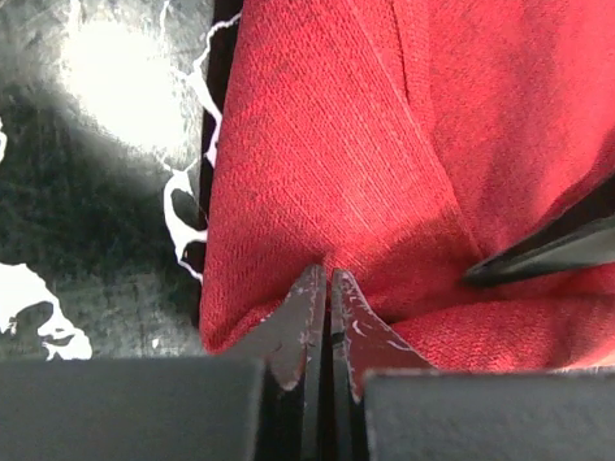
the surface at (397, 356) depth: 8cm
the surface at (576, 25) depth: 18cm
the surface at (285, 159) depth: 13cm
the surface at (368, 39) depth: 12cm
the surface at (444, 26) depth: 15cm
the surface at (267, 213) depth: 13cm
